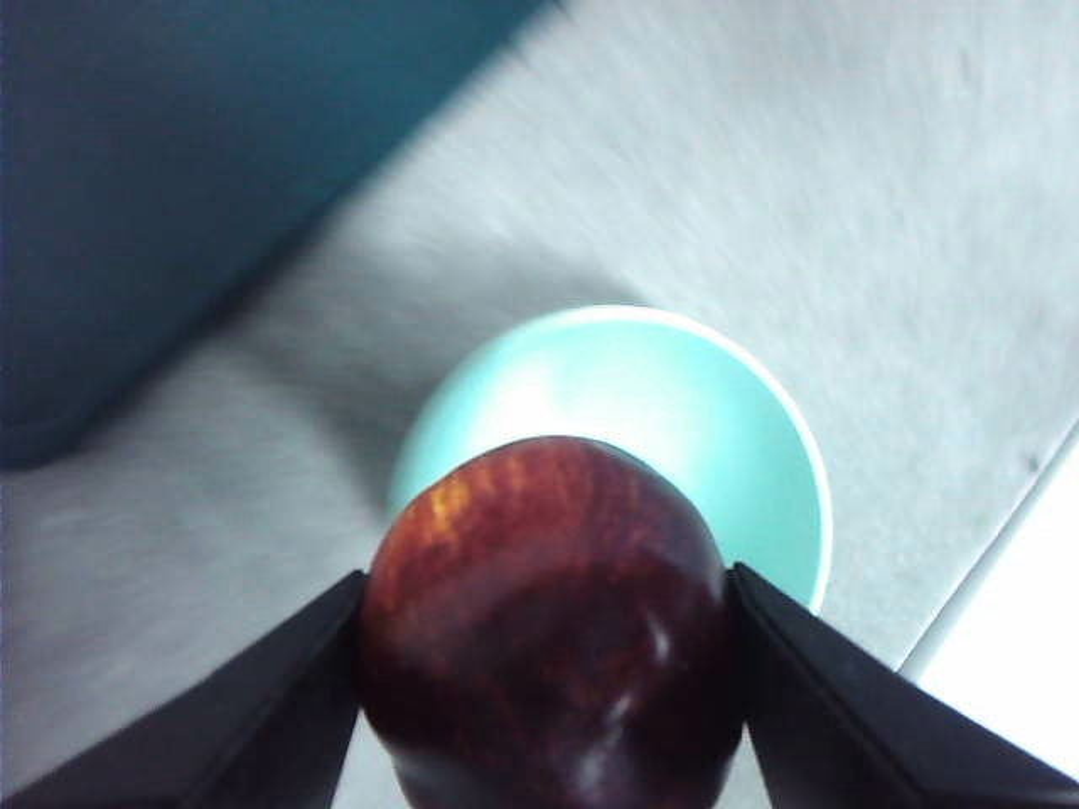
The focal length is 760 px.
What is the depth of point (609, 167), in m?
0.277
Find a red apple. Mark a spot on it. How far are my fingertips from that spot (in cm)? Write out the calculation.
Where the fingertips would meet: at (558, 589), depth ≈ 12.3 cm
Red apple: at (548, 648), depth ≈ 9.6 cm
Ahead = object depth - fingertip depth = 9.6 - 12.3 = -2.7 cm
Right of the fingertips ≈ -0.1 cm
Down from the fingertips ≈ 0.1 cm
Total distance = √(ahead² + right² + down²) = √((-2.7)² + (-0.1)² + 0.1²) = 2.7 cm
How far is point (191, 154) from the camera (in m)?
0.248
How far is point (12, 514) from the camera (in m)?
0.231
